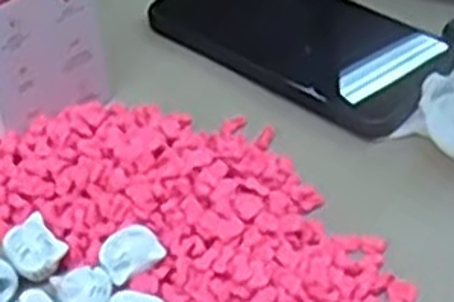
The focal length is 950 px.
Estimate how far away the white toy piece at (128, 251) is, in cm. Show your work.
Opposite edges: (103, 270), (155, 234)
Physical size ≈ 2.6 cm
Size in pixels = √((155 − 103)² + (270 − 234)²) = 63 px
Depth = focal length × physical size ÷ size in pixels = 950 × 2.6 ÷ 63 = 39.2 cm
